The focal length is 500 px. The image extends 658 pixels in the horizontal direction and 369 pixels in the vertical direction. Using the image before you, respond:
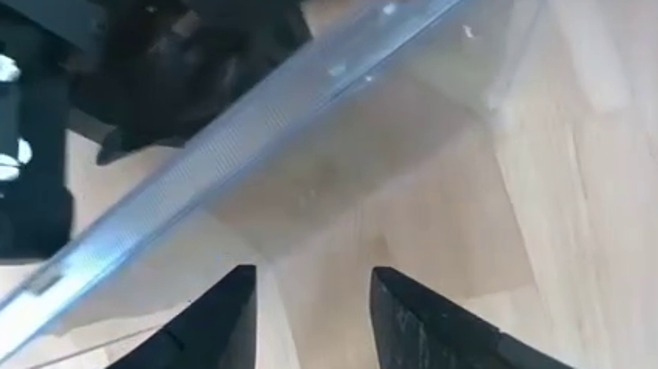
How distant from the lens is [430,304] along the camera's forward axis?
8.4 cm

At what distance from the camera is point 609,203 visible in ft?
0.617

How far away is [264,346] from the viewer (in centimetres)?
20.9

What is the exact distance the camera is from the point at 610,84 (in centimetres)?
19.1

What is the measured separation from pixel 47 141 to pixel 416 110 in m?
0.140

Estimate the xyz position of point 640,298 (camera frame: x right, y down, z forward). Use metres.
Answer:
(0.106, 0.039, 0.184)

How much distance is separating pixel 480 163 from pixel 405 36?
0.416 feet

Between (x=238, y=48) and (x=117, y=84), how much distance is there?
0.105 feet

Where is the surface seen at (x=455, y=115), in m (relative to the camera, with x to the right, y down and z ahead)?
(0.047, -0.026, 0.200)

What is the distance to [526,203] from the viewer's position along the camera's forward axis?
0.634ft

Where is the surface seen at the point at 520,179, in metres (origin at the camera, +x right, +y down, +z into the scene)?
(0.069, -0.002, 0.194)

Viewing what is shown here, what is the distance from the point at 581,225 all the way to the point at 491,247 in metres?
0.031

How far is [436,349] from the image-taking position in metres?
0.073

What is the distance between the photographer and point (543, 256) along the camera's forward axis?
191mm

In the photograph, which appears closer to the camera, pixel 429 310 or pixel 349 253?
pixel 429 310

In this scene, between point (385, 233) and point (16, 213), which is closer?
point (16, 213)

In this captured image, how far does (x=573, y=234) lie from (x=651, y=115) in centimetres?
4.7

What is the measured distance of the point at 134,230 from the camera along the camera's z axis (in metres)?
0.084

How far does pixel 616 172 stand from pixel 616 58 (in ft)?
0.131

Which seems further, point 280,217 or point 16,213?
point 280,217

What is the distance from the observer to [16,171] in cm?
9.6
